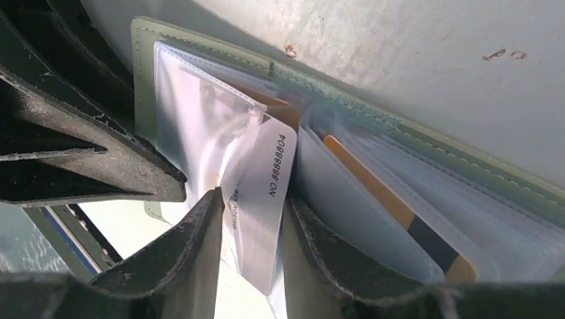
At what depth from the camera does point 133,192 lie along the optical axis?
0.16m

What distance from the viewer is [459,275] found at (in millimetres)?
110

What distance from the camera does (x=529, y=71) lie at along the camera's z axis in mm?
91

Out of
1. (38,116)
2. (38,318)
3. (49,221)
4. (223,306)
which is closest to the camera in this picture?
(38,318)

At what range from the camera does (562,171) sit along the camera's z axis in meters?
0.10

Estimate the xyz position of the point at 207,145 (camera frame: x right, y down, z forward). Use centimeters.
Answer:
(-2.8, -0.5, 14.7)

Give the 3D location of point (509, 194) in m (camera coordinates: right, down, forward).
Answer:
(0.056, 0.009, 0.104)

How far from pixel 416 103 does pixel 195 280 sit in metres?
0.07

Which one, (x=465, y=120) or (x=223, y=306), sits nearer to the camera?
(x=465, y=120)

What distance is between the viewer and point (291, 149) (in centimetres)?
12.6

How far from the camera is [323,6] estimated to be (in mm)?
112

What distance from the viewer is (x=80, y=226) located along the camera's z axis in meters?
0.34

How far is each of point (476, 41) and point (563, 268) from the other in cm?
6.0

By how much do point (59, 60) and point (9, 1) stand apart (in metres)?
0.03

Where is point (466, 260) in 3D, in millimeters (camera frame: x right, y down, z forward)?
(47, 26, 107)

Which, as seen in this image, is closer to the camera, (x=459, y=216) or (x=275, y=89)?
(x=459, y=216)

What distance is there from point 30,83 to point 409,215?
133mm

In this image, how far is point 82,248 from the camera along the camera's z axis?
0.36m

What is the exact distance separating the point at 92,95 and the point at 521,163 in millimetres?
158

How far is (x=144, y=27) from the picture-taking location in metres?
0.15

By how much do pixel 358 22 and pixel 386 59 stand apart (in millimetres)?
12

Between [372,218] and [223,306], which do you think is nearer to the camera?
[372,218]

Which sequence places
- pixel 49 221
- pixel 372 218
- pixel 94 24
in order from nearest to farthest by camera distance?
pixel 372 218 → pixel 94 24 → pixel 49 221
